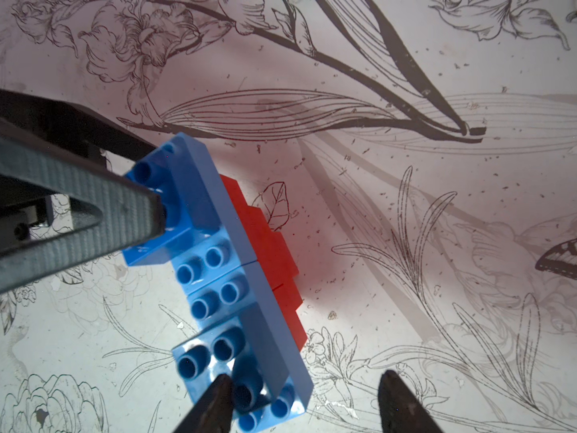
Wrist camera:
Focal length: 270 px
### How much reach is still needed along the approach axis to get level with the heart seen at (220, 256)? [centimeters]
approximately 3.3 centimeters

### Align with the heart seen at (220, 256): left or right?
left

